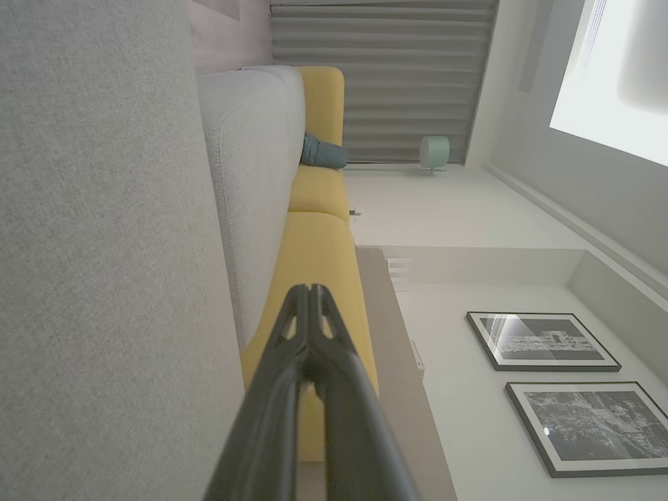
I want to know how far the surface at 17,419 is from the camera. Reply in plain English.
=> From the lens, the surface at 17,419 is about 12.9 cm away.
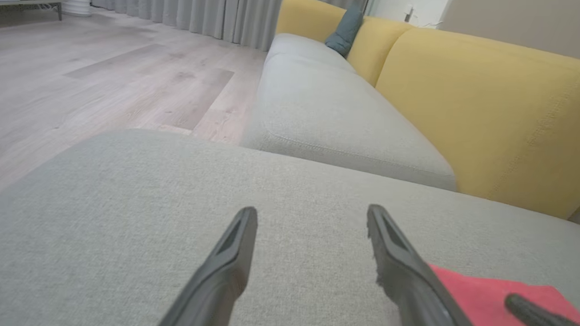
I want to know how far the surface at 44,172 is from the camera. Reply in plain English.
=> From the lens, the surface at 44,172 is about 32.6 cm away.
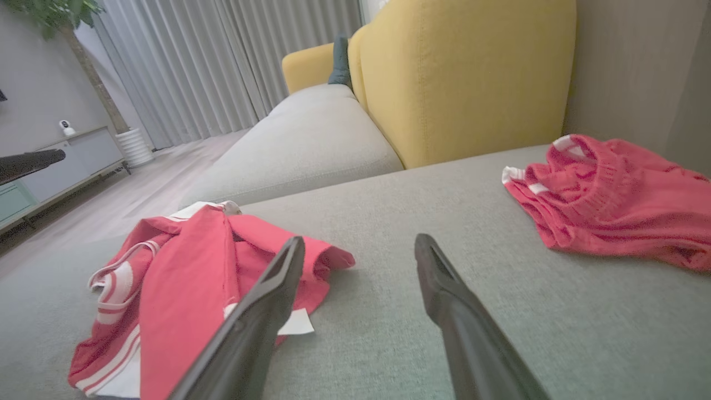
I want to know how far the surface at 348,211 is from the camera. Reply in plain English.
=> From the lens, the surface at 348,211 is about 33.2 cm away.
